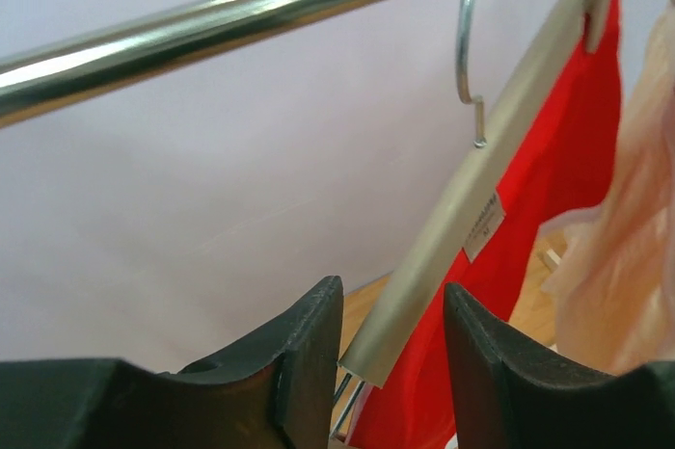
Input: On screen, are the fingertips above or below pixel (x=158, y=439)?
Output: above
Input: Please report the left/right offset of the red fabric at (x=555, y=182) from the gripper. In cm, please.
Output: right: 9.7
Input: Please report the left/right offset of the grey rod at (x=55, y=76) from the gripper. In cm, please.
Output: left: 5.5
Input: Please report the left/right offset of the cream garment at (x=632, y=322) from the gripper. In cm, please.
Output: right: 13.9
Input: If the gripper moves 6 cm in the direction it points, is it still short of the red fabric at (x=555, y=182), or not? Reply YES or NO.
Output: YES
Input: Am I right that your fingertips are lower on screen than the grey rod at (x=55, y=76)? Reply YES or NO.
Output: YES
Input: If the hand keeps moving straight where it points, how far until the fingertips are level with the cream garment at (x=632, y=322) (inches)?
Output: 1.4
